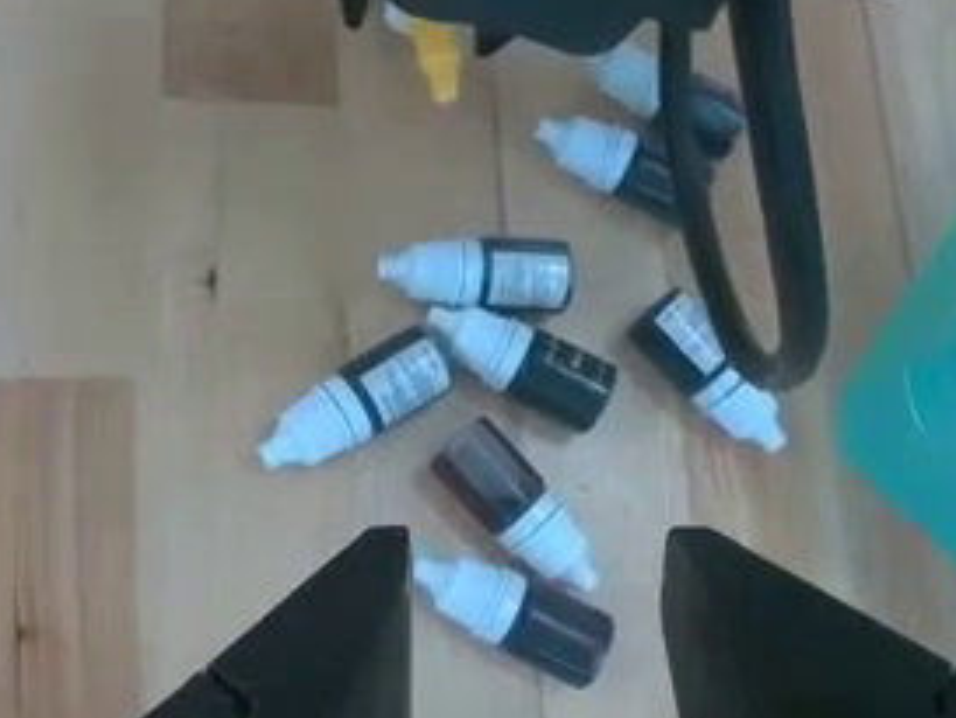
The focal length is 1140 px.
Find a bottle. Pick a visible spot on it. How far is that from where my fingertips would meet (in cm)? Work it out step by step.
Where the fingertips would meet: at (540, 567), depth ≈ 10.9 cm
Bottle: at (383, 387), depth ≈ 26.6 cm
Forward = object depth - fingertip depth = 26.6 - 10.9 = 15.7 cm
Right of the fingertips ≈ -2.1 cm
Down from the fingertips ≈ -1.5 cm
Distance = √(forward² + right² + down²) = √(15.7² + (-2.1)² + (-1.5)²) = 15.9 cm
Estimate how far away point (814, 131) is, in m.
0.333
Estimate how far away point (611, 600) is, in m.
0.283
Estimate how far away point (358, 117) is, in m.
0.303
